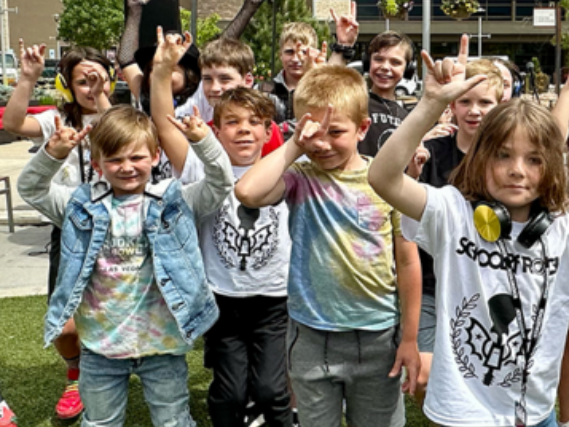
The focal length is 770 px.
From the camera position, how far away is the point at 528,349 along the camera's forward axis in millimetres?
2100

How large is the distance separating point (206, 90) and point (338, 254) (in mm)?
2018

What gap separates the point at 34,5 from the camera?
230ft

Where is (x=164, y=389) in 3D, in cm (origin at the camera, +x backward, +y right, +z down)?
(-308, -47, 70)

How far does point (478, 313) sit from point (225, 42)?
2678 mm

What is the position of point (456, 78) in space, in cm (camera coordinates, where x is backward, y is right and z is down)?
(-196, 45, -35)

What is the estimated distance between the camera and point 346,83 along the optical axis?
2543 mm

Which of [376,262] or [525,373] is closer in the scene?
[525,373]

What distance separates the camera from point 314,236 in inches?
103

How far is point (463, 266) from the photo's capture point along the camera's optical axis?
7.08 ft

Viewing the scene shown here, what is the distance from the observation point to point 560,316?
7.08 feet

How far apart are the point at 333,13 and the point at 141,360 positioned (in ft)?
9.87

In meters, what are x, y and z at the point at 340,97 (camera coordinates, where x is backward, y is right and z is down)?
(-2.51, 0.19, -0.37)

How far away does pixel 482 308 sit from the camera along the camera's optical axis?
2.12 metres

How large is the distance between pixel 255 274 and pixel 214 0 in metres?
57.0

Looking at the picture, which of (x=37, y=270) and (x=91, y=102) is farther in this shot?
(x=37, y=270)

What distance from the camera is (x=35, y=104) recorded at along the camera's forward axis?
23399 mm

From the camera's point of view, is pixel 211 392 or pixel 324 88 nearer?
pixel 324 88

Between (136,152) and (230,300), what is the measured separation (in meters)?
0.72

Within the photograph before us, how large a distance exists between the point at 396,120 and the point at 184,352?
164 cm

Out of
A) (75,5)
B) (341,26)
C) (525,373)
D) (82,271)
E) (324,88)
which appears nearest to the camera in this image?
(525,373)

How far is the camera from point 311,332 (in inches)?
102

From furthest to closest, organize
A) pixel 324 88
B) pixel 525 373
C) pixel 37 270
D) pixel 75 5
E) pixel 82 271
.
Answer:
pixel 75 5
pixel 37 270
pixel 82 271
pixel 324 88
pixel 525 373
